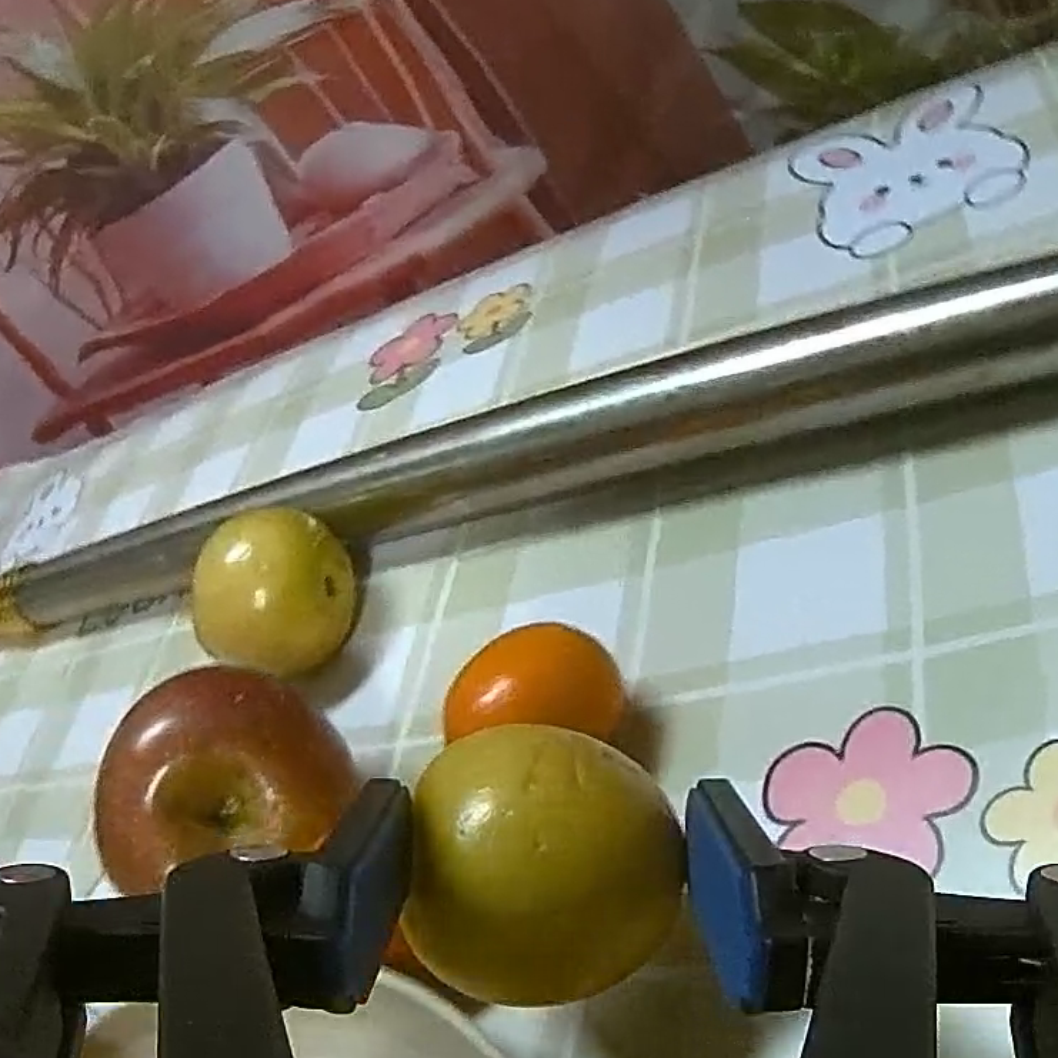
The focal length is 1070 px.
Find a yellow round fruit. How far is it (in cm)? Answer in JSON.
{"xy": [546, 883], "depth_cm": 13.3}
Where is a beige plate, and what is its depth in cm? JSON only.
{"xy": [403, 1044], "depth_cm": 18.7}
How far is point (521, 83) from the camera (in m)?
0.566
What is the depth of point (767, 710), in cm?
21.8
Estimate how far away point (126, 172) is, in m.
0.620
